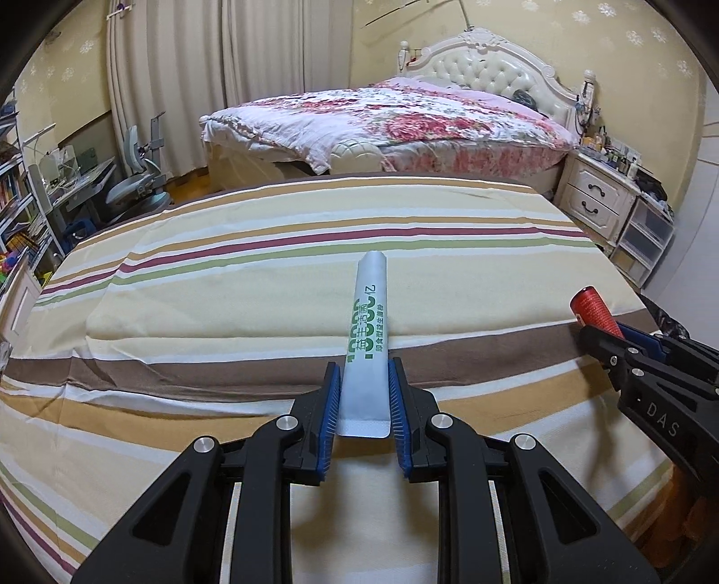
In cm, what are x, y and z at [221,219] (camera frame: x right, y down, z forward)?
(-15.2, -8.8, 26.0)

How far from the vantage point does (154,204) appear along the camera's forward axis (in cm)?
151.1

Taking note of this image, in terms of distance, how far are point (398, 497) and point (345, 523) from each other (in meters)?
0.027

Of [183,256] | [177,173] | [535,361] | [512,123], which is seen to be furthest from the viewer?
[177,173]

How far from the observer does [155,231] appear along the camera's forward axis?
0.257 metres

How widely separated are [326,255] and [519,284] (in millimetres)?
154

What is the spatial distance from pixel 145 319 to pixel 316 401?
17.5 centimetres

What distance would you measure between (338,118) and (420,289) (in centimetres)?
54.4

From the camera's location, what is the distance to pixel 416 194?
11.38 inches

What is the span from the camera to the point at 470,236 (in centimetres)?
23.3

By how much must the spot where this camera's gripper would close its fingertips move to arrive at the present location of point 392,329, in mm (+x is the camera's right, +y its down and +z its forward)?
(18, -18, 33)

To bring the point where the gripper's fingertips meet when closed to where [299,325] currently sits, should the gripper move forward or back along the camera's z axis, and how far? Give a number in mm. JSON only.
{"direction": "forward", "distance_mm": 36}

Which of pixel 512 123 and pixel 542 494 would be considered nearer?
pixel 542 494

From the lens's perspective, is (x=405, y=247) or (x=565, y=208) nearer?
(x=405, y=247)

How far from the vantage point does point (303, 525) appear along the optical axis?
0.089 m

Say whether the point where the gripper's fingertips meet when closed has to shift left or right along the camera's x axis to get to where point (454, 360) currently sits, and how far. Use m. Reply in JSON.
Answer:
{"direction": "right", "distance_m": 0.052}

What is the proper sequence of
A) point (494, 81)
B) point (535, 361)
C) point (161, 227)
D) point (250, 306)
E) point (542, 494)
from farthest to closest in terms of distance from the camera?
1. point (494, 81)
2. point (161, 227)
3. point (250, 306)
4. point (535, 361)
5. point (542, 494)

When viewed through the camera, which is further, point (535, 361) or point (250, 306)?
point (250, 306)

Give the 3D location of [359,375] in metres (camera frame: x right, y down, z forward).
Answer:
(-0.002, 0.031, 0.112)

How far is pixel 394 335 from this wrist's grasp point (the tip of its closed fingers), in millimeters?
38

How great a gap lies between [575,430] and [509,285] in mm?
117

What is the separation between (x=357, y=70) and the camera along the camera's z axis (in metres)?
2.342

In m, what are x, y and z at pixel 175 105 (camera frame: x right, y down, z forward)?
(-1.642, -1.717, 1.513)

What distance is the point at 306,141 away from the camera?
0.491m

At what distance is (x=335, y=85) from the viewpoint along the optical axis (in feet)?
7.659

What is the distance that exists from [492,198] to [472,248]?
0.124m

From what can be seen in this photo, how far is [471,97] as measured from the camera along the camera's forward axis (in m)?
1.388
